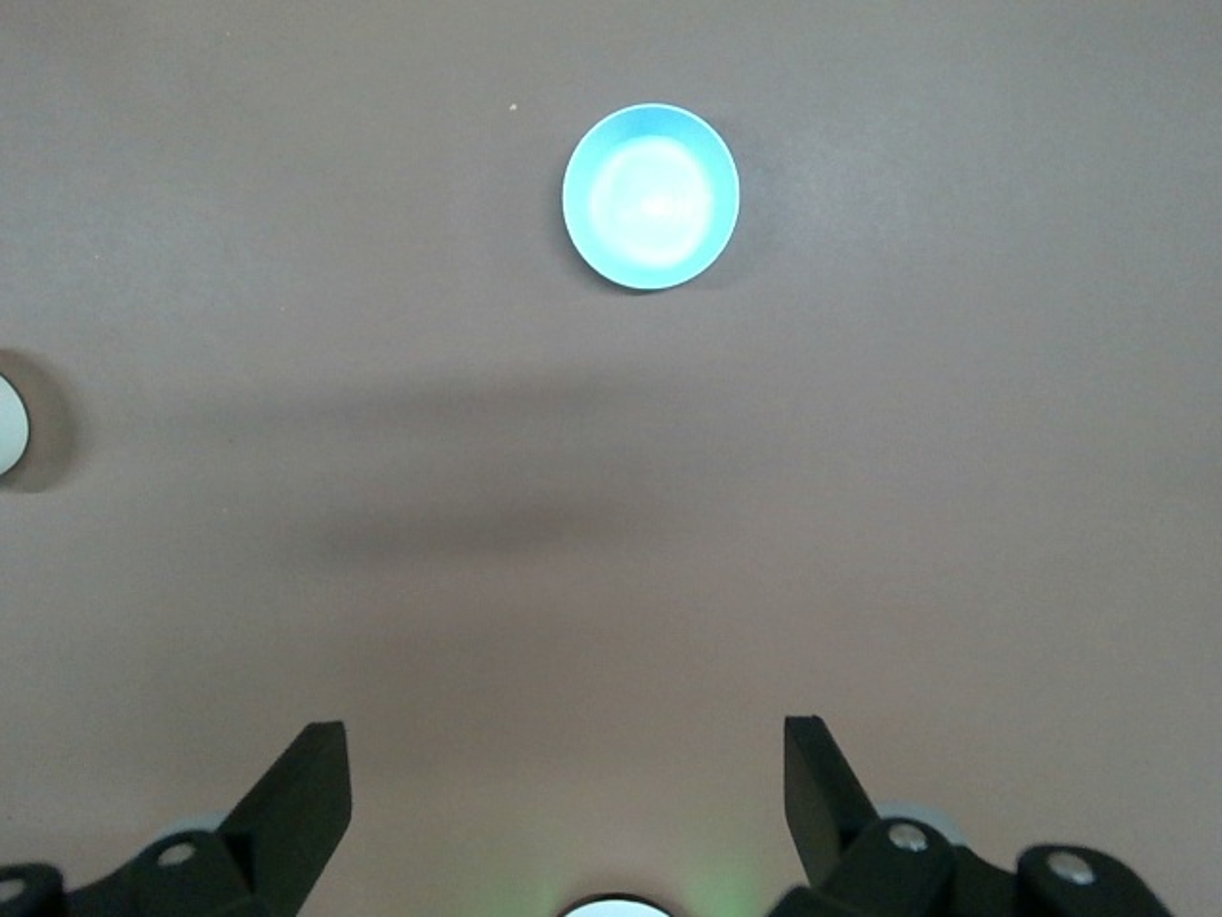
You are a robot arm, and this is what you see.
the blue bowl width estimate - 124 millimeters.
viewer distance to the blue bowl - 538 millimeters.
